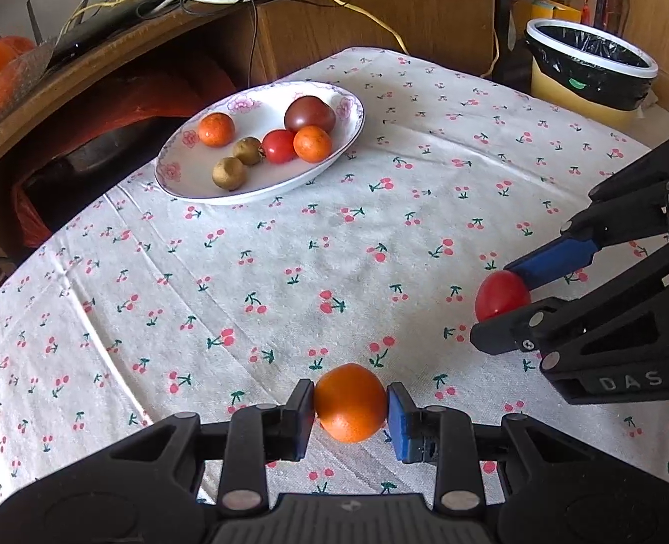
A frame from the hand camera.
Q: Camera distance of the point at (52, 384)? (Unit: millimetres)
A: around 198 mm
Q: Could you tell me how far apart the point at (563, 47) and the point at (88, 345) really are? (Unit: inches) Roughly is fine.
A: around 28 in
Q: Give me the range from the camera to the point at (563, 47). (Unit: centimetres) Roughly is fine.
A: around 43 cm
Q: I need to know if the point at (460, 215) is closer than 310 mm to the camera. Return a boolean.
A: true
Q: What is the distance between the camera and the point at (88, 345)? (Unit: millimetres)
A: around 216 mm
